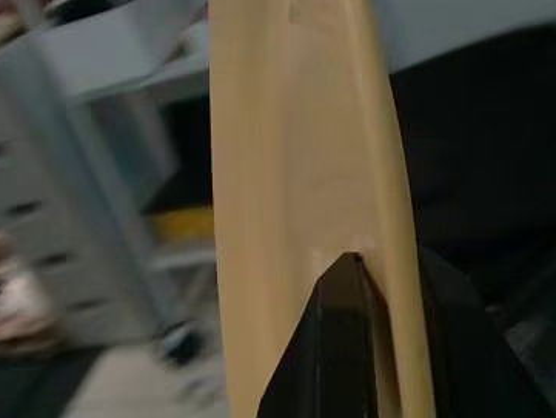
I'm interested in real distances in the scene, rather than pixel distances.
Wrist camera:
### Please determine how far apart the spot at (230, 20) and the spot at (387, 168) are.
Estimated: 11.8 centimetres.

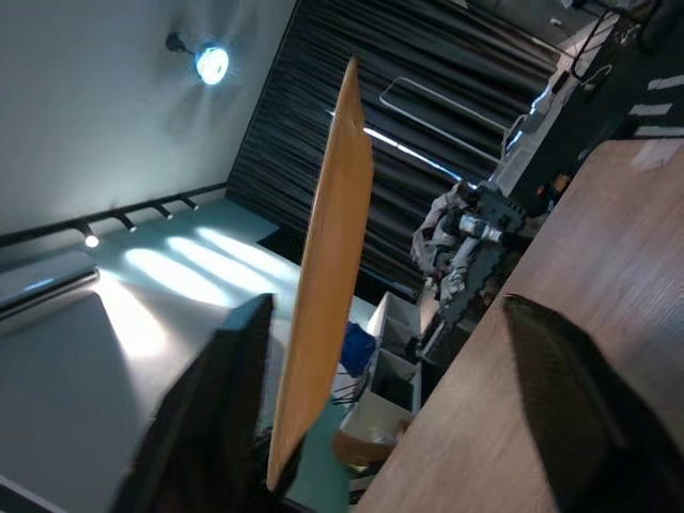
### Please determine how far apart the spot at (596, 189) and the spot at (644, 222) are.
Estimated: 12.1 centimetres.

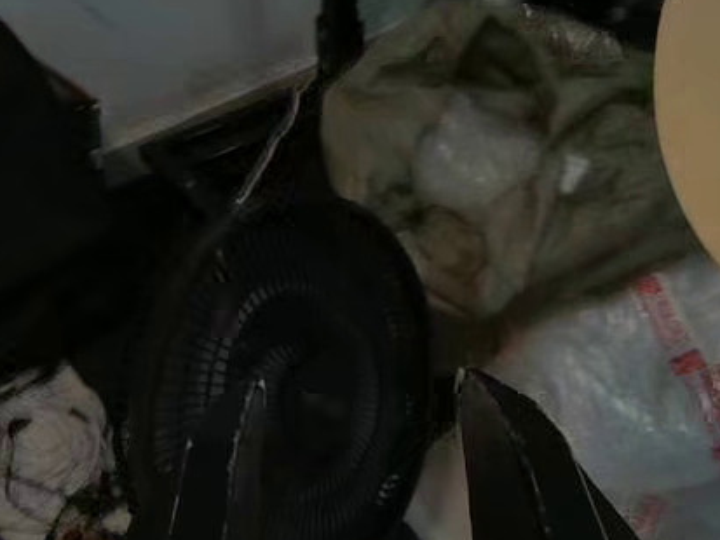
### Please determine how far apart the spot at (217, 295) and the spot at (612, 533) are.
Estimated: 45.0 centimetres.

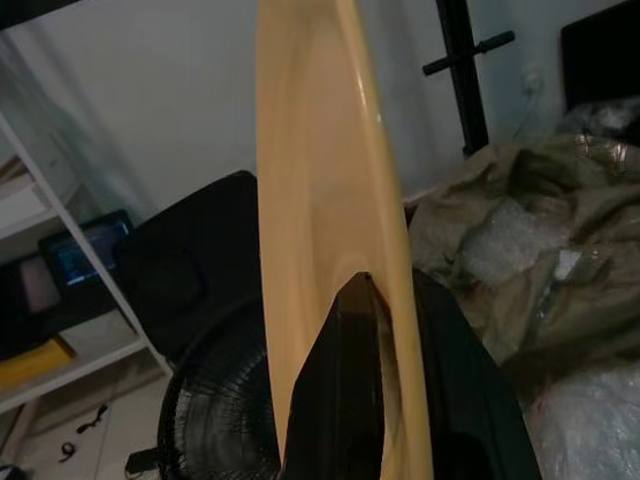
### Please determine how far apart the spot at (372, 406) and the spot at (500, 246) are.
Estimated: 77.9 centimetres.

